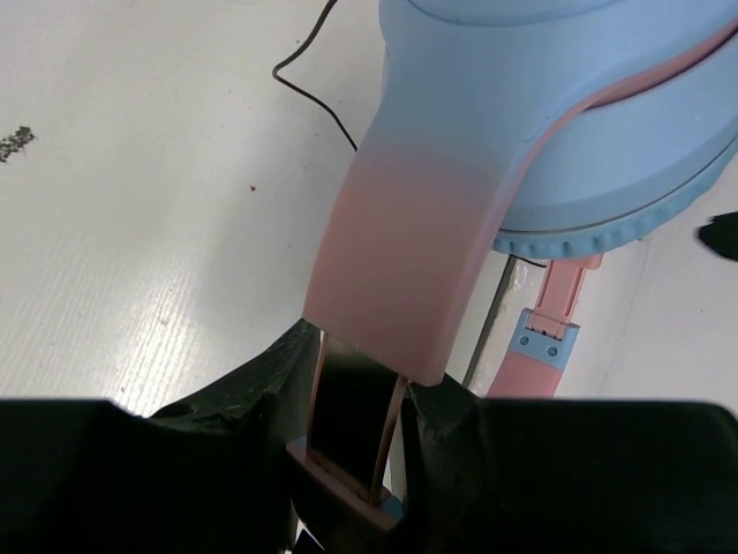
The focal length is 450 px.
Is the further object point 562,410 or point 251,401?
point 251,401

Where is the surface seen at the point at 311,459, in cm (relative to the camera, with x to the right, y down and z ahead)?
(-1.1, 3.4, 8.7)

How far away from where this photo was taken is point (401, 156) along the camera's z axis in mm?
73

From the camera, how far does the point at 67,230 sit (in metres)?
0.309

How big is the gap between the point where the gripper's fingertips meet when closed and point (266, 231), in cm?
22.1

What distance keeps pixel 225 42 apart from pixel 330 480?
1.138ft

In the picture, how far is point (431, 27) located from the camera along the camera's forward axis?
7.5 centimetres

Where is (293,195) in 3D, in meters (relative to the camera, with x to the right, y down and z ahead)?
(-0.059, -0.067, 0.356)

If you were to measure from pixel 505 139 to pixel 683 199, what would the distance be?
4.3 centimetres

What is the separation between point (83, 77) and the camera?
30.8cm

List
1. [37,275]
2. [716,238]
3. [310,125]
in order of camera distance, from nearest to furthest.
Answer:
[716,238]
[37,275]
[310,125]

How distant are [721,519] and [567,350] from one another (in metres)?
0.195

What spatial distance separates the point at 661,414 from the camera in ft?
0.112

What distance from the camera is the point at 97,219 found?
0.314 m

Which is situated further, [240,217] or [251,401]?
[240,217]

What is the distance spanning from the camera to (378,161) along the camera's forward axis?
75 millimetres

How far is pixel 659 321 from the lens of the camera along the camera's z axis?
0.481m

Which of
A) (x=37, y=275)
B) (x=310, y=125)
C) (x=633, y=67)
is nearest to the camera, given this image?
(x=633, y=67)

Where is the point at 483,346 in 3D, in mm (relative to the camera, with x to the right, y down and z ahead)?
(105, 60, 413)

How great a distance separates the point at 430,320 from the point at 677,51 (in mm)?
55

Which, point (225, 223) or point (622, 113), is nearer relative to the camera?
point (622, 113)

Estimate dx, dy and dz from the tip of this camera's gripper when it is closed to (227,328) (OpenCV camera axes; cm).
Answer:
(-10.1, 1.9, 19.5)

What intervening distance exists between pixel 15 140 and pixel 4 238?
0.215 ft

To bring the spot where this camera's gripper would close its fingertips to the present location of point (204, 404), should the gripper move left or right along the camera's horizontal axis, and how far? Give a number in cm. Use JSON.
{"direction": "left", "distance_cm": 2.3}

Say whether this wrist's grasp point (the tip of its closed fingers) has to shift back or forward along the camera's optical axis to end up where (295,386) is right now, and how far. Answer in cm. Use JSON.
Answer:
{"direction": "back", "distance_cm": 4.4}

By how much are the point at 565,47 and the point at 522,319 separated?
0.564ft

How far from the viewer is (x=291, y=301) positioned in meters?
0.359
